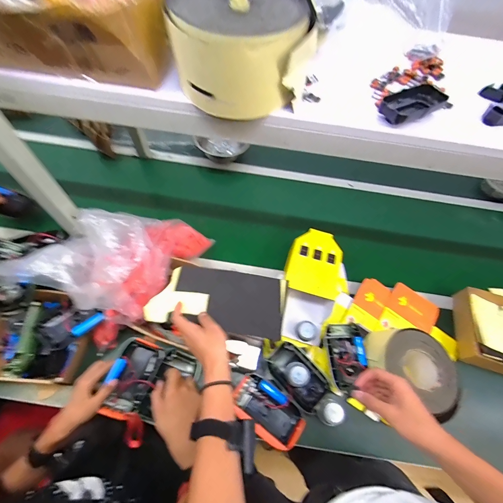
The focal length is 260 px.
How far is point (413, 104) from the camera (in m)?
0.41
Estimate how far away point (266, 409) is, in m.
0.59
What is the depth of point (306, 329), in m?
0.69
